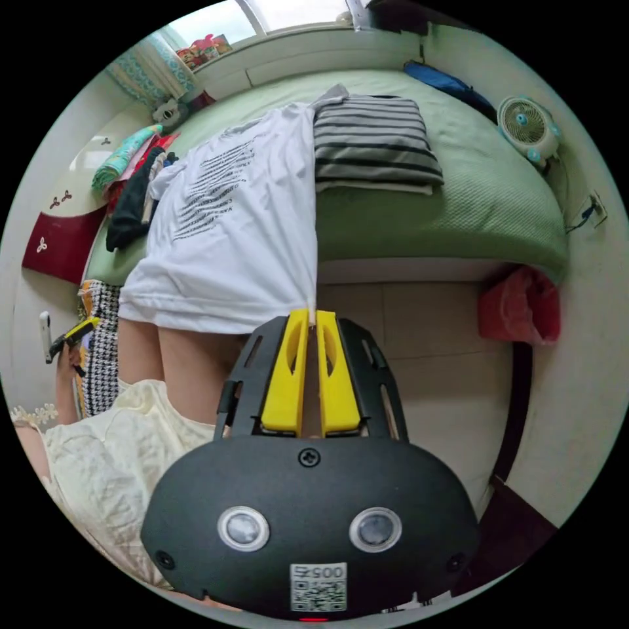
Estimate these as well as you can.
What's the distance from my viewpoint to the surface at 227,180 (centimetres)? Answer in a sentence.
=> It's roughly 32.9 cm from the lens.
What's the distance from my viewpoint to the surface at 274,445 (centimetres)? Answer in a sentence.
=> It's roughly 4.7 cm from the lens.
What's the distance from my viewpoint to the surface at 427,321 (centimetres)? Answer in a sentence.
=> It's roughly 66.1 cm from the lens.
